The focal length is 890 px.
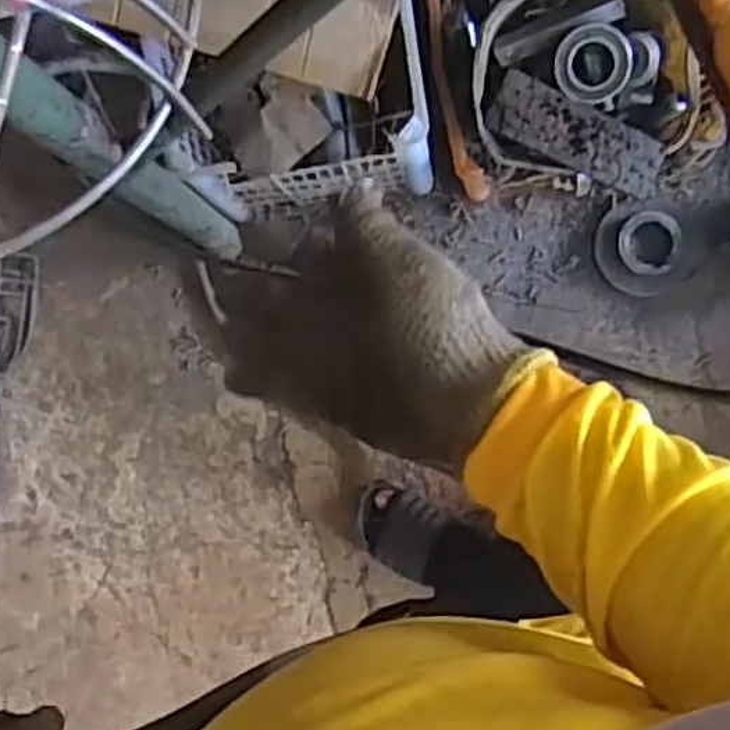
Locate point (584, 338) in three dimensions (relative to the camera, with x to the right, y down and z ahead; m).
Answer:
(0.305, -0.037, 1.224)

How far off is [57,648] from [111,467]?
0.892 ft

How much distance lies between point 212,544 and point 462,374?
95.7cm

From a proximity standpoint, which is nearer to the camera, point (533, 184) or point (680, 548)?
point (680, 548)

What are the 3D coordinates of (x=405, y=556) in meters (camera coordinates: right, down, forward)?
(0.055, 0.262, 1.217)

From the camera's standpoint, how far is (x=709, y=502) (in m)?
0.336

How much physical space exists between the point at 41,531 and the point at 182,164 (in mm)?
592

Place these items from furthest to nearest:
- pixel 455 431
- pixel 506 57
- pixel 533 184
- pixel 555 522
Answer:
1. pixel 533 184
2. pixel 506 57
3. pixel 455 431
4. pixel 555 522

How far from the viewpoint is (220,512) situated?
128.1cm

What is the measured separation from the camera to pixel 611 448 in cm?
36.2

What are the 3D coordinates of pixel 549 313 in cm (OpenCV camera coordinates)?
(25.4, -7.1, 121.6)

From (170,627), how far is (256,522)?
194mm

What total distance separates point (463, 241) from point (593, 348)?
0.234 metres

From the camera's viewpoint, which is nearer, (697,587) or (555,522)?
(697,587)

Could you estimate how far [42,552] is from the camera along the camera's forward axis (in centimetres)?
129.5

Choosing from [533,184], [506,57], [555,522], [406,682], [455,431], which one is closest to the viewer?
[406,682]

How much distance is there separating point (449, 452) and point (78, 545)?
1009mm

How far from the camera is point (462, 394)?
0.398 metres

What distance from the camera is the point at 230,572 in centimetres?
127.8

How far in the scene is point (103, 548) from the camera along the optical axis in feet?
4.240

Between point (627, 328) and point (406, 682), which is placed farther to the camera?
point (627, 328)

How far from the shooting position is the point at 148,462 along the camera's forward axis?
4.222ft

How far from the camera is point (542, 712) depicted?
0.308m
